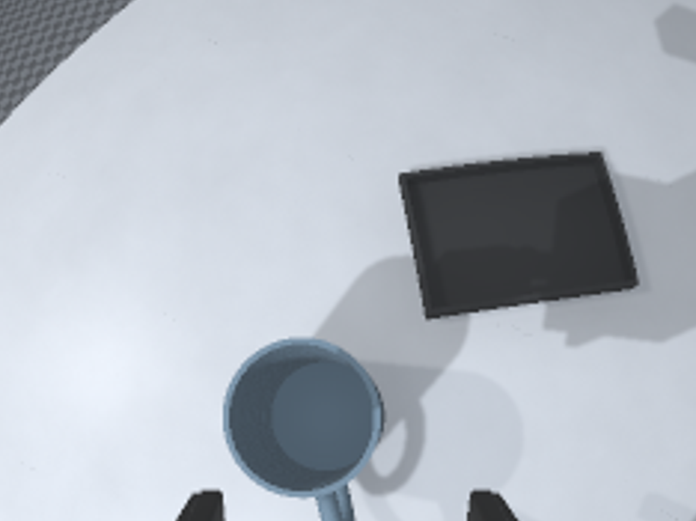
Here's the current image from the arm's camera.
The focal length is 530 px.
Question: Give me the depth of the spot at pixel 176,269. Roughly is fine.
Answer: Somewhere near 34 cm.

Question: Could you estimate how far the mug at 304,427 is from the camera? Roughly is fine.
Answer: About 30 cm from the camera.

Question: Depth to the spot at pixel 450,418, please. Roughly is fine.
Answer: Looks like 29 cm.

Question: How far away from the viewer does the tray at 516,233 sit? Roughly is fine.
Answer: Somewhere near 32 cm.

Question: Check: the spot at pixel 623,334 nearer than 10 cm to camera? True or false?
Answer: false

